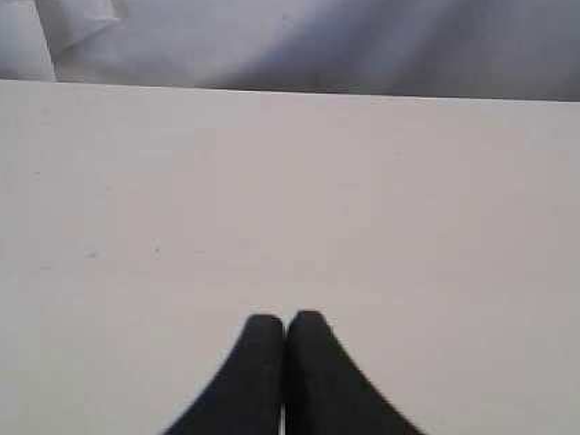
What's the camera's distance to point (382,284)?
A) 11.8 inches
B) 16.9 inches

B

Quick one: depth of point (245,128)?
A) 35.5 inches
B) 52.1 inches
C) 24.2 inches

C

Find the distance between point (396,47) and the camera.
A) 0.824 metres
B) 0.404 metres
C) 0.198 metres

A

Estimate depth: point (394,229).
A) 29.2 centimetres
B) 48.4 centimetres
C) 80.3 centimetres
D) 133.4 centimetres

B

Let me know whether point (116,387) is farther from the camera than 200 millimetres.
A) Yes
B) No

A

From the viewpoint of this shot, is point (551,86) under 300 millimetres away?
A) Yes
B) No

B

